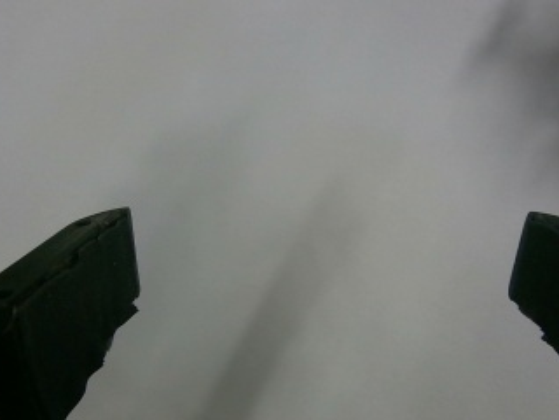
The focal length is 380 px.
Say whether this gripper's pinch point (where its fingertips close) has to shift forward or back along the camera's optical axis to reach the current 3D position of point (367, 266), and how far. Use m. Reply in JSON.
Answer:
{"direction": "forward", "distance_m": 0.100}

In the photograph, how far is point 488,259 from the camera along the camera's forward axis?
22.0 cm

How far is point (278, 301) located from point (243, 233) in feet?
0.139

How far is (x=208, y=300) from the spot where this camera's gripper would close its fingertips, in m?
0.110

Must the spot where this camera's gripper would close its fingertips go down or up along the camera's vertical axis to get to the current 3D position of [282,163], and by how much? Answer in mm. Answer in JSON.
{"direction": "up", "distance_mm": 36}

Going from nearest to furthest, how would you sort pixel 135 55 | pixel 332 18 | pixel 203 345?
1. pixel 203 345
2. pixel 135 55
3. pixel 332 18

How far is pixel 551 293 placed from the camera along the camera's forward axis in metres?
0.076

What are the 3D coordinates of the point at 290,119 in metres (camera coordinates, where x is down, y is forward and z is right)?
(-0.057, 0.240, 0.007)

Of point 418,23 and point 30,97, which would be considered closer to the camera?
point 30,97

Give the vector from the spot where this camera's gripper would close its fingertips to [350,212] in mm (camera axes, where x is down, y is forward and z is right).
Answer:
(-6, 110, 30)

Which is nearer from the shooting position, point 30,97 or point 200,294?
point 200,294

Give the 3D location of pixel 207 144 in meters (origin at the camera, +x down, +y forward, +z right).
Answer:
(-0.040, 0.230, -0.044)

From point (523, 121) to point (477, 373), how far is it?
168 mm

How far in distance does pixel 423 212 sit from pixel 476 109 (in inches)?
3.46

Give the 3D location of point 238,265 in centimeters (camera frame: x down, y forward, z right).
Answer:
(3.0, 20.9, -2.2)

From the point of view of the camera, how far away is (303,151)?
0.767ft

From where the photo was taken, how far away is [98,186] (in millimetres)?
217

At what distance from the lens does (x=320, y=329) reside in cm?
20.1

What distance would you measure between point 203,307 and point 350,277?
0.267 feet

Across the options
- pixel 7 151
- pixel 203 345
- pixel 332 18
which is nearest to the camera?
pixel 203 345

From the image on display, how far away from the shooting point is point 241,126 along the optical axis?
0.236 meters

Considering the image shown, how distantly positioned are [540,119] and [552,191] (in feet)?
0.173

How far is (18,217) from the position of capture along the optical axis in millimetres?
208

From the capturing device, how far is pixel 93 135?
0.742ft

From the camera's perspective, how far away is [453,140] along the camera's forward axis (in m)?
0.244

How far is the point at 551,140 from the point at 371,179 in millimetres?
131
